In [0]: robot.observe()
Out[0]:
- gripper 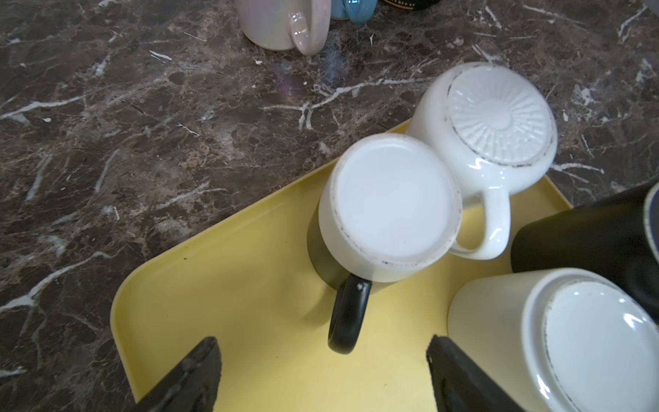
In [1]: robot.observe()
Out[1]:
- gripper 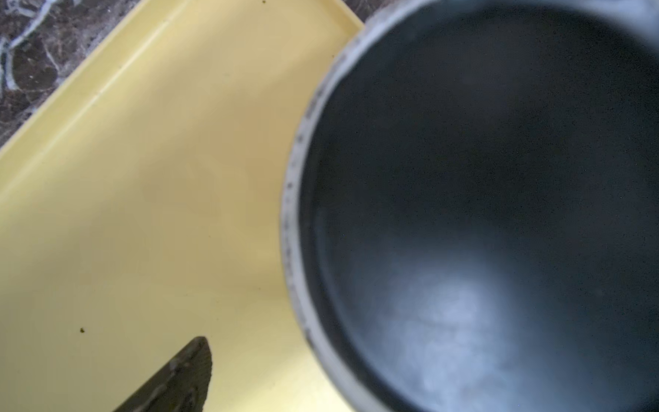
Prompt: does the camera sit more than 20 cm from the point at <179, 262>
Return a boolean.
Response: False

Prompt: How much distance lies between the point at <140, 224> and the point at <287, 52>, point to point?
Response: 12.4 cm

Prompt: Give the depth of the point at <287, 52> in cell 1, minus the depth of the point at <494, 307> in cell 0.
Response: -2.2 cm

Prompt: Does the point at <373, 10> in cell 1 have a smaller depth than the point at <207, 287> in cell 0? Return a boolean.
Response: True

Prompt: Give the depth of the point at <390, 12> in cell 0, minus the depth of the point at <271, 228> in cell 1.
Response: 18.3 cm

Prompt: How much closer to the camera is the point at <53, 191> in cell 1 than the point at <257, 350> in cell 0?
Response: 4.4 cm

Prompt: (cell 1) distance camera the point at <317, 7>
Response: 14.0 cm

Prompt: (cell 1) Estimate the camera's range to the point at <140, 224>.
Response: 14.0 cm

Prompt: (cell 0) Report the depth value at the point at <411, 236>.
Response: 12.0 cm

